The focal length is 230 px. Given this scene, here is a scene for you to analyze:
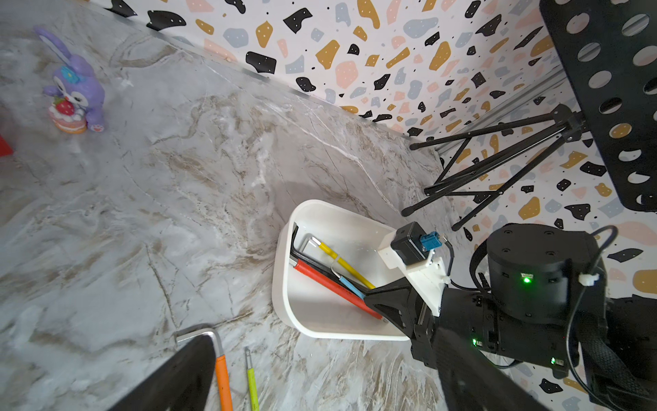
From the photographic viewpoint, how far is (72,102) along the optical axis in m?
0.22

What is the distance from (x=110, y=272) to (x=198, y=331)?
0.10 m

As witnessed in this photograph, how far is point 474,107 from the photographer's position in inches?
26.26

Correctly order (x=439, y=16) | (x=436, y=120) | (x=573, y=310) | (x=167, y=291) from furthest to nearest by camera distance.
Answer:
(x=436, y=120) → (x=439, y=16) → (x=167, y=291) → (x=573, y=310)

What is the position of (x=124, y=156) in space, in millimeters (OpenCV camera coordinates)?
(-227, -62, 261)

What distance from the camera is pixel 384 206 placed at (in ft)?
1.66

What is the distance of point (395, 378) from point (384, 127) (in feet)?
1.84

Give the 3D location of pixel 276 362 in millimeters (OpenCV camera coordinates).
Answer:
(-59, 169, 282)

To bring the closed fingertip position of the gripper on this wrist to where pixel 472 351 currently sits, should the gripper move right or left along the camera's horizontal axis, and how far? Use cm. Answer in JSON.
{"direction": "right", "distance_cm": 5.0}

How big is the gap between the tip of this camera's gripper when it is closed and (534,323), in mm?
211

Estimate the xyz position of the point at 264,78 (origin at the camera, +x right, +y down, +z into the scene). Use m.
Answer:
(-0.114, -0.240, 0.436)

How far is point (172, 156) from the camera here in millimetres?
290

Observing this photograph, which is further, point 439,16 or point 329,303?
point 439,16

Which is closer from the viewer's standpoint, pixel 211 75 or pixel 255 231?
pixel 255 231

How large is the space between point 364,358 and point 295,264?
0.592 feet

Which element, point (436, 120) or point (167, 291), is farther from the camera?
point (436, 120)

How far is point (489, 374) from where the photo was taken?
67 millimetres

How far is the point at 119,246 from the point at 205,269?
0.273 ft

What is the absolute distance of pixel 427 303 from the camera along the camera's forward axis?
0.818 ft

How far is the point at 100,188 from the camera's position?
23.9cm

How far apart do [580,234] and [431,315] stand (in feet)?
0.46

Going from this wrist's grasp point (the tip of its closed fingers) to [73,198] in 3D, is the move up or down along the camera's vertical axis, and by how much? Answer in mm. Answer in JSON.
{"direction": "up", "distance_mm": 65}

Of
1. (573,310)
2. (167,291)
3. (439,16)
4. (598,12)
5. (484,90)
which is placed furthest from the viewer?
(484,90)

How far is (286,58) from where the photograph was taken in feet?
1.41

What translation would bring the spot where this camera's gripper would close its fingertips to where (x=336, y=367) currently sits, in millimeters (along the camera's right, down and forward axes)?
(16, 152, 229)

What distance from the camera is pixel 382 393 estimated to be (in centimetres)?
35.5

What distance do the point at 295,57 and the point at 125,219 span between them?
0.37 meters
